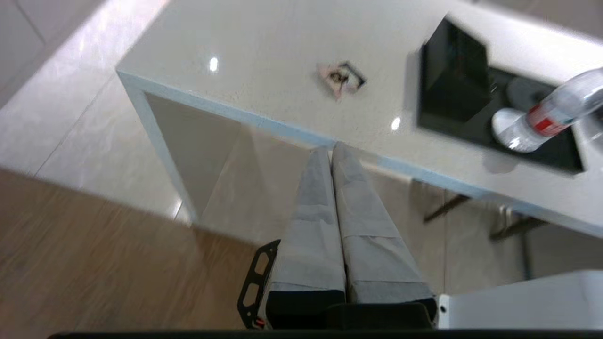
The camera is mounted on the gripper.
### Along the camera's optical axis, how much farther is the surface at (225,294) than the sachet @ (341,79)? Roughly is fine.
The depth gap between the sachet @ (341,79) and the farther surface at (225,294) is 66 centimetres.

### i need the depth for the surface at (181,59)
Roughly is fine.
The depth at the surface at (181,59) is 55 centimetres.

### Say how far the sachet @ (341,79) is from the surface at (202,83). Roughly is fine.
Measured point to point, the sachet @ (341,79) and the surface at (202,83) are 26 centimetres apart.

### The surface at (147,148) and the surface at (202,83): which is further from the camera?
For the surface at (147,148) versus the surface at (202,83), the deeper object is the surface at (147,148).

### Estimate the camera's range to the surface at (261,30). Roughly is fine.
The surface at (261,30) is at a depth of 62 centimetres.

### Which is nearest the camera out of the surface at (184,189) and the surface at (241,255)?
Measured from the camera, the closer of the surface at (184,189) and the surface at (241,255) is the surface at (184,189).

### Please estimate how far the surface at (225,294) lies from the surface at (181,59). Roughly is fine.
The distance from the surface at (225,294) to the surface at (181,59) is 100 centimetres.

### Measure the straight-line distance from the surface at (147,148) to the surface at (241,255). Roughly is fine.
The vector from the surface at (147,148) to the surface at (241,255) has a length of 68 centimetres.

